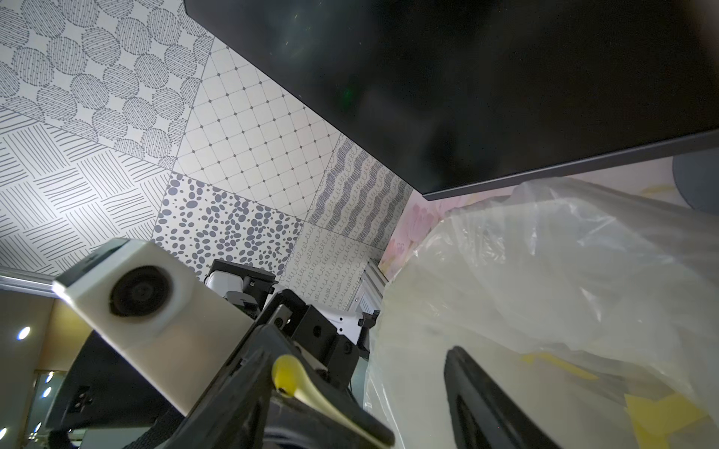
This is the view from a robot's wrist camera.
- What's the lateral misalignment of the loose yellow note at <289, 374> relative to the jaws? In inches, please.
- 1 inch left.
